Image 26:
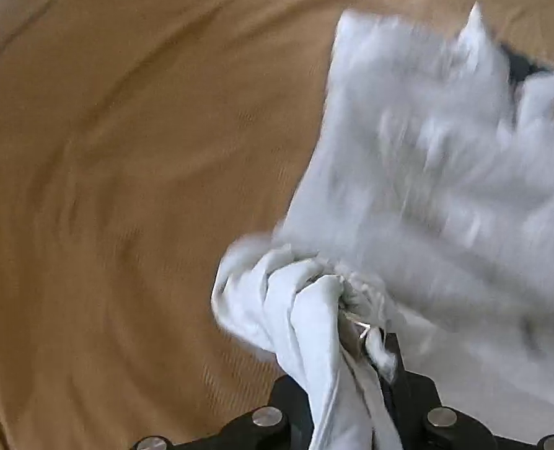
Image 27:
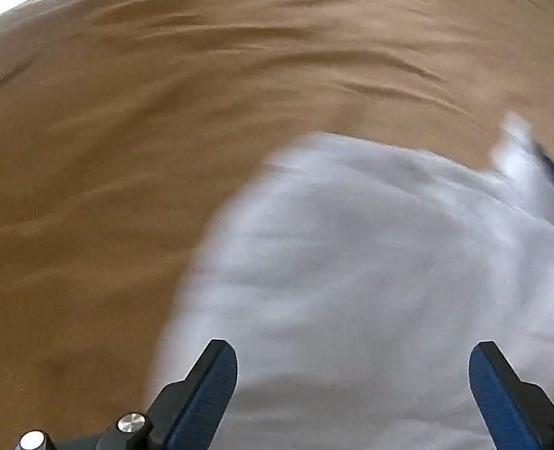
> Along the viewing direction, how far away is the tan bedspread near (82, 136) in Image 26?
28.4 centimetres
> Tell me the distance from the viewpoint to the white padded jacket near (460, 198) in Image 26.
30.0 centimetres
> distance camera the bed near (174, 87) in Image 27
34.4 centimetres
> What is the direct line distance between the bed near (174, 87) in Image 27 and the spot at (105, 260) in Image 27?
18.4 centimetres
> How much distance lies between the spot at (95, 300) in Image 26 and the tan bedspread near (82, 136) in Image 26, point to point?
13.8 centimetres
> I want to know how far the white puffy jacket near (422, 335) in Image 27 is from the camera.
21.2 centimetres
